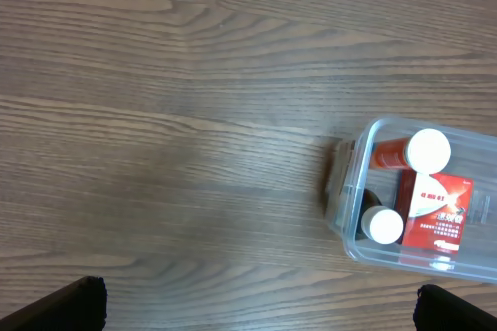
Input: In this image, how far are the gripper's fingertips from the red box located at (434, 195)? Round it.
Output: 13 inches
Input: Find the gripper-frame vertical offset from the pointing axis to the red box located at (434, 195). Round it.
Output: down 4 inches
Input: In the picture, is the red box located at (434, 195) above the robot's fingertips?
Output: yes
